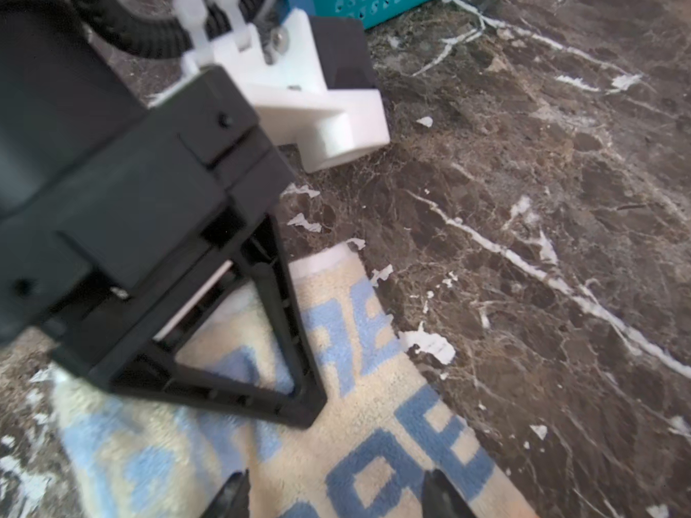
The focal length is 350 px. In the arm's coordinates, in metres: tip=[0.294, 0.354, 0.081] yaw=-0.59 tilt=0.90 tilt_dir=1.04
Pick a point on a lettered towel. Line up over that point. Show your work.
Lettered towel: pixel (377, 465)
Spot straight below the gripper: (339, 480)
Error right in the image ≈ 0.016 m
Error up in the image ≈ 0.006 m
Image right, in the arm's axes = (cos(yaw), sin(yaw)) = (cos(-0.59), sin(-0.59)) = (0.831, -0.556)
Image up, in the arm's axes = (-sin(yaw), cos(yaw)) = (0.556, 0.831)
Move = error right × image right + error up × image up = 0.016 × (0.831, -0.556) + 0.006 × (0.556, 0.831) = (0.017, -0.004) m
Goal = tip + move = (0.294, 0.354) + (0.017, -0.004) = (0.311, 0.350) m
Distance to move = √(0.017² + (-0.004)²) = 0.017 m
Lined up to begin with (within 0.02 m)? 0.017 < 0.02, so yes
